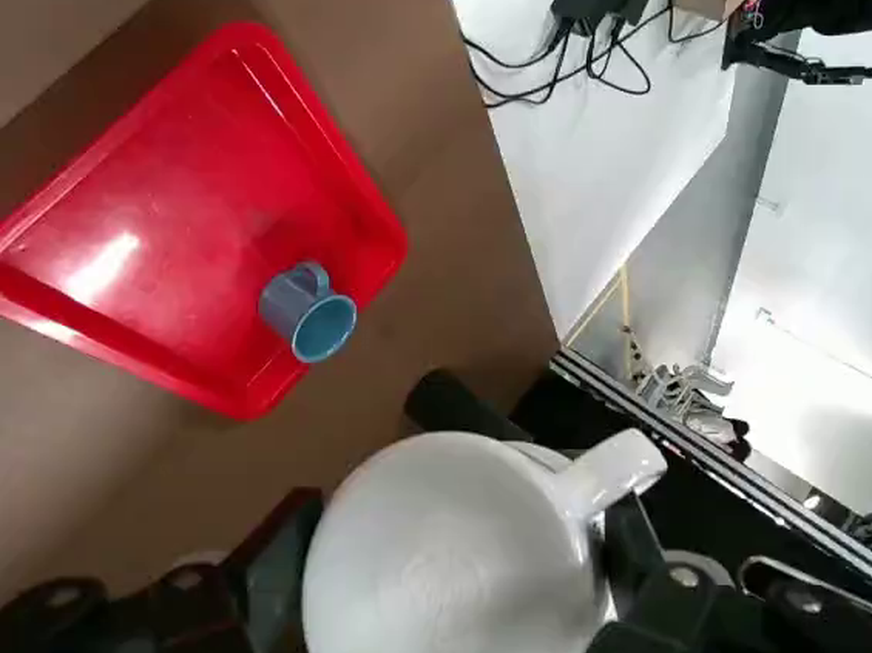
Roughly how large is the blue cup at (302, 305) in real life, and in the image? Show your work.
Real span ≈ 9.1 cm
Opposite edges: (275, 276), (340, 345)
Span in the image = √((340 − 275)² + (345 − 276)²) = 95 px
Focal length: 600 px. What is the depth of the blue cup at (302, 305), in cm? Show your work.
Depth = focal length × real span ÷ span in the image = 600 × 9.1 ÷ 95 = 57.5 cm
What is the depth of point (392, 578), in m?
0.13
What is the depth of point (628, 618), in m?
0.09
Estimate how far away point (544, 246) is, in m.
1.03
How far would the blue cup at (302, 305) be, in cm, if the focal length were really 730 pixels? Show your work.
Depth = focal length × real span ÷ span in the image = 730 × 9.1 ÷ 95 = 69.9 cm
